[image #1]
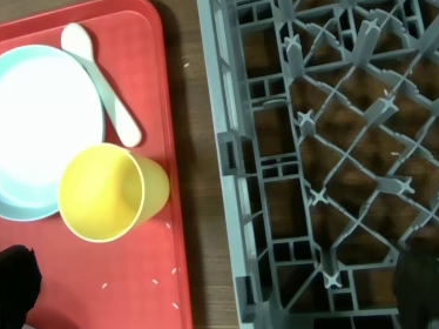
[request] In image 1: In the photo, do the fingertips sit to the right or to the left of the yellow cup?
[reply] Right
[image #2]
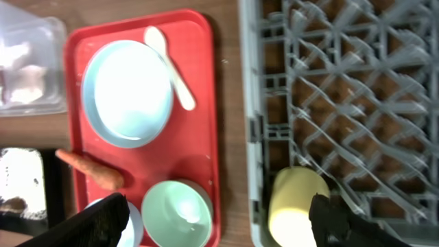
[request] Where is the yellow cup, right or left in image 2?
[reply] Right
